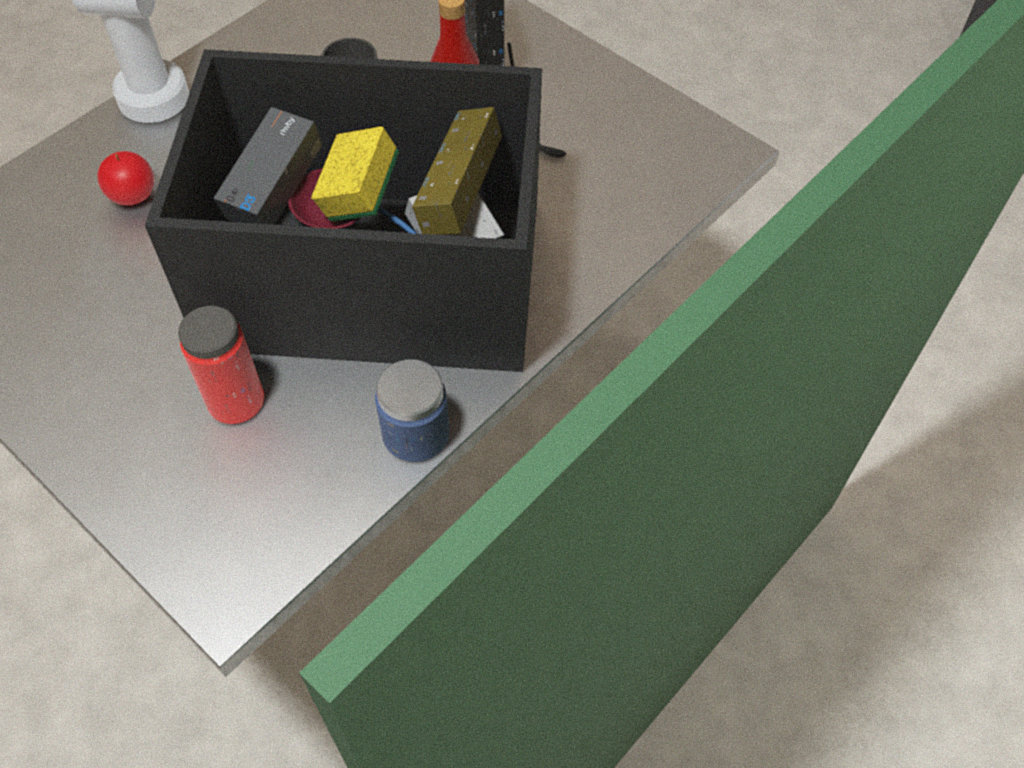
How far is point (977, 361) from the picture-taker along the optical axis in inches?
82.72

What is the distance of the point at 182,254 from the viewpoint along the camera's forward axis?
1114 mm

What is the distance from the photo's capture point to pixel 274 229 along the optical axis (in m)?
1.08

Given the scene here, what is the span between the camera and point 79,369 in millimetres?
1250

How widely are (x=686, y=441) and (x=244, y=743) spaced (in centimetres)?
124.3

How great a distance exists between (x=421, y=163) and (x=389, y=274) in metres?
0.27

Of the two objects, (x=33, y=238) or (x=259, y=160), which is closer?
(x=259, y=160)

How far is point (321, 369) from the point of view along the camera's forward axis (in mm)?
1252

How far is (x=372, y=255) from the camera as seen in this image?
42.98 inches

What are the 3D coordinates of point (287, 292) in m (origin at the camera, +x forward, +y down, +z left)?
(1.155, -0.097, 0.238)

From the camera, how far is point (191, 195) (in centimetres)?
117.6

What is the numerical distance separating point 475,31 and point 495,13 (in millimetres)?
41

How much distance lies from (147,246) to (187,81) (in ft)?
0.97

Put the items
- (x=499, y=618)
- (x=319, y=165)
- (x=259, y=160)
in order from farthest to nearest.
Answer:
(x=319, y=165) → (x=259, y=160) → (x=499, y=618)

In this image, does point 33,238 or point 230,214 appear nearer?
point 230,214

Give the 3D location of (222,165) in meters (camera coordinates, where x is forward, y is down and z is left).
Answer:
(1.275, -0.256, 0.339)

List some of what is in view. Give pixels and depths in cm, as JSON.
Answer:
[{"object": "sponge", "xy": [355, 174], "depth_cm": 114.5}]

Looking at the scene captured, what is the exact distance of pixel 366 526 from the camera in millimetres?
1146
